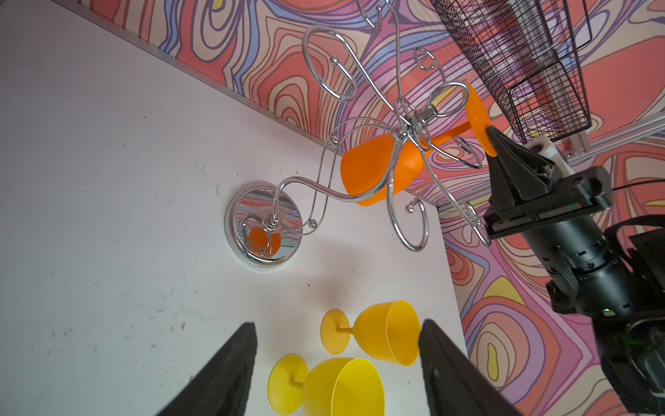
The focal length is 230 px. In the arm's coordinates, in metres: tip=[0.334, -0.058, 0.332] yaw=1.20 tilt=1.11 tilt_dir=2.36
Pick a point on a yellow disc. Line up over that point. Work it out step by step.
Yellow disc: at (333, 338)
Where the gripper would land: (181, 342)
Offset right in the image ≈ 0.257 m
Offset up in the image ≈ 0.004 m
Image right, in the arm's axes = (cos(yaw), sin(yaw)) = (cos(1.20), sin(1.20)) = (0.362, 0.932)
Image up, in the arm's axes = (-sin(yaw), cos(yaw)) = (-0.932, 0.362)
Move = offset right × image right + offset up × image up = 0.257 × (0.362, 0.932) + 0.004 × (-0.932, 0.362) = (0.089, 0.241) m
Goal = tip + move = (0.334, -0.058) + (0.089, 0.241) = (0.423, 0.183) m
Length of the move = √(0.089² + 0.241²) = 0.257 m
Already lined up (within 0.02 m)? 0.257 ≥ 0.02, so no
